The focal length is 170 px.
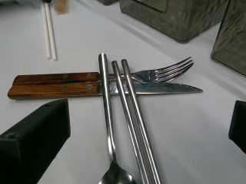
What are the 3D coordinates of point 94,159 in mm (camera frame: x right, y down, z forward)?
(-23, 54, 136)

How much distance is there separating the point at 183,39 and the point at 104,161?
18.0 centimetres

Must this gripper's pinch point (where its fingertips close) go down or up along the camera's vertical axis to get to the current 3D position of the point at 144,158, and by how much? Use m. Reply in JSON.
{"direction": "down", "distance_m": 0.044}

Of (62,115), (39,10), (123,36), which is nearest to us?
(62,115)

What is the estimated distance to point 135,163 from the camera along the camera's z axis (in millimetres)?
130

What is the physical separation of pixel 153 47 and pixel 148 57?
0.022 metres

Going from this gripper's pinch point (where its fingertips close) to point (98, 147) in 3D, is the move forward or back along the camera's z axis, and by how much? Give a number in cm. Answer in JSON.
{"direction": "forward", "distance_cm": 3.0}

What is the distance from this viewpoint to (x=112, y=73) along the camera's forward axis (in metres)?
0.197

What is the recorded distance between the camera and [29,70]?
0.220 m

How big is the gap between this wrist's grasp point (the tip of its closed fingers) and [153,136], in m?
0.045

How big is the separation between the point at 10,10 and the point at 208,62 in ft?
1.295

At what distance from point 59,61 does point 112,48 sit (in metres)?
0.072

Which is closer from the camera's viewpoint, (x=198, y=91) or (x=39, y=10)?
(x=198, y=91)

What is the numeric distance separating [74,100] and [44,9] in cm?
25.8

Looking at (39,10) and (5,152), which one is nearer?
(5,152)

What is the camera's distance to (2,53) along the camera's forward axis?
25.3 centimetres

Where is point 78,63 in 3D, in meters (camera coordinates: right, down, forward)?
(-0.057, -0.037, 0.218)

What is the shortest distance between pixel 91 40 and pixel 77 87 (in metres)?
0.104

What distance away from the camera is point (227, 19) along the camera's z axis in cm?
16.2

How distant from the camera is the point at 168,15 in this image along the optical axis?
217mm

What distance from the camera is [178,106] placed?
0.526 feet

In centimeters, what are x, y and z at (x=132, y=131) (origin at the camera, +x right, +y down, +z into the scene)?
(0.9, 3.5, 14.6)

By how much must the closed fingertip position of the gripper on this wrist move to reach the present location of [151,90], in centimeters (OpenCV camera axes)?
(1.5, -1.1, 6.1)

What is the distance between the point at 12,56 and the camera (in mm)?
245

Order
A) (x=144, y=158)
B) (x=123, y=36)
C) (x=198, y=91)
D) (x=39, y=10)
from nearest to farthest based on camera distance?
(x=144, y=158), (x=198, y=91), (x=123, y=36), (x=39, y=10)

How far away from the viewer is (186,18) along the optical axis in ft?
0.656

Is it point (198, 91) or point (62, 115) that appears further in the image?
point (198, 91)
